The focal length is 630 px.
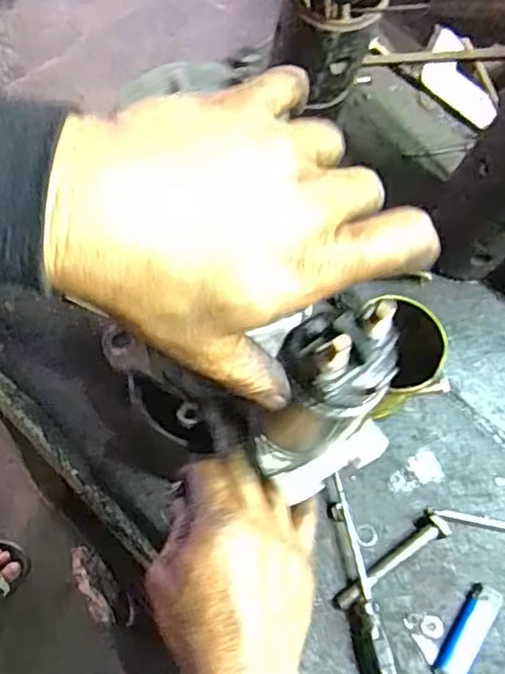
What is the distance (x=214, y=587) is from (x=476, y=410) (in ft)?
1.115

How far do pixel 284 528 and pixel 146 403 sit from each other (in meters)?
0.135

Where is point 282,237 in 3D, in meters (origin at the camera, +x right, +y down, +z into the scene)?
(0.009, -0.035, 0.240)

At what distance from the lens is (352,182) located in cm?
26.8

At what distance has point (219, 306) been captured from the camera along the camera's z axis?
0.770ft

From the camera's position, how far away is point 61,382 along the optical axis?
54.9cm

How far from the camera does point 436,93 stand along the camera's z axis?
698 mm

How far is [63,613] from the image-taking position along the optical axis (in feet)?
3.700

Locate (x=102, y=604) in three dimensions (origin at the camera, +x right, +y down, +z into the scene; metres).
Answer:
(-0.293, 0.520, 1.142)

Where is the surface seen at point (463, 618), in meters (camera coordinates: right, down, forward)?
(0.164, 0.227, 0.507)

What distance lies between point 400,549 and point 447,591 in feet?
0.166

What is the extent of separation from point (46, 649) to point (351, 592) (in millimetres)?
852

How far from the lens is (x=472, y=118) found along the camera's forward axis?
68.7 centimetres

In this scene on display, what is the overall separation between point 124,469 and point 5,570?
0.757 metres

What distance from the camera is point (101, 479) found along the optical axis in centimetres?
52.9

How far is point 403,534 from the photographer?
1.752ft

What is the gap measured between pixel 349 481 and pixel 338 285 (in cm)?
33.9

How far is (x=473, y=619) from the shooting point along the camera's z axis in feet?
1.661
